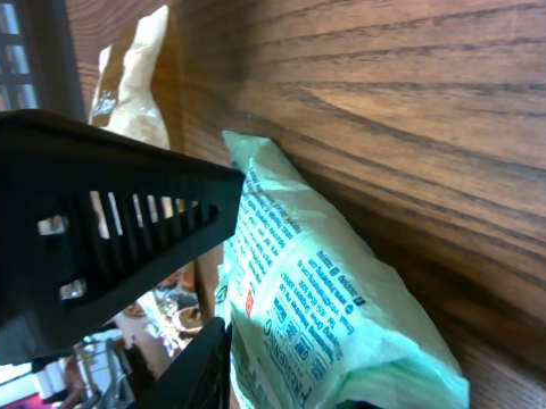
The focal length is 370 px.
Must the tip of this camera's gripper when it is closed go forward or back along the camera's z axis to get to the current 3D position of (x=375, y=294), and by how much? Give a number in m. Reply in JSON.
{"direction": "back", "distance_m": 0.018}

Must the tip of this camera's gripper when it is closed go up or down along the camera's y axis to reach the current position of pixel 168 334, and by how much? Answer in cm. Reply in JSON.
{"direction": "down", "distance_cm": 5.2}

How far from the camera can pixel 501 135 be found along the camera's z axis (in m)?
0.073

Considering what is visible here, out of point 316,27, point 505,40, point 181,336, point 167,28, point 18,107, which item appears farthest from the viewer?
point 18,107

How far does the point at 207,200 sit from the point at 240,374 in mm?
55

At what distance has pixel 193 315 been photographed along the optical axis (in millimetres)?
239

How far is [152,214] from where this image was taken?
123 millimetres

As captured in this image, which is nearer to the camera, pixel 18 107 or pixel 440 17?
pixel 440 17

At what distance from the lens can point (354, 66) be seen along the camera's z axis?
0.100 metres

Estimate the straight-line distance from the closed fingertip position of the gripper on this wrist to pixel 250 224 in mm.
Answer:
37

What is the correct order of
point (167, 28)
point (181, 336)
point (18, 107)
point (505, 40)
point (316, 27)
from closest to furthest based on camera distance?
point (505, 40) → point (316, 27) → point (167, 28) → point (181, 336) → point (18, 107)

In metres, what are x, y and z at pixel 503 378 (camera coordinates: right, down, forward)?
(0.054, 0.041, 0.083)

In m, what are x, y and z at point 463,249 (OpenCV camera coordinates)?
(0.045, 0.011, 0.085)

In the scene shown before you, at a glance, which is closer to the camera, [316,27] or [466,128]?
[466,128]

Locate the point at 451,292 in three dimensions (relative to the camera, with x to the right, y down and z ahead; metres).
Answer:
(0.045, 0.022, 0.090)

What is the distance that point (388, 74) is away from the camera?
9.2 cm

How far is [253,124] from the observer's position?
0.149 meters

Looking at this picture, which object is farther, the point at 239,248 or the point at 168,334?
the point at 168,334

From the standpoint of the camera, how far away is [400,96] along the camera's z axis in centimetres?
9.0

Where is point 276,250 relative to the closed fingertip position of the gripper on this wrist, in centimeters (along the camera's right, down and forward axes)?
(-0.4, -2.2, 0.4)

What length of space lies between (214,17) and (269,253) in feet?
0.361

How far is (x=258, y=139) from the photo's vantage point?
0.449 feet

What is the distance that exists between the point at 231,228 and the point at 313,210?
0.039 metres

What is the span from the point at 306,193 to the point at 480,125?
0.052m

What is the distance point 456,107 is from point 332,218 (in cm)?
4.3

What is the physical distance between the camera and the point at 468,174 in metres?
0.080

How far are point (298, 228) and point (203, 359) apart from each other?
1.56 inches
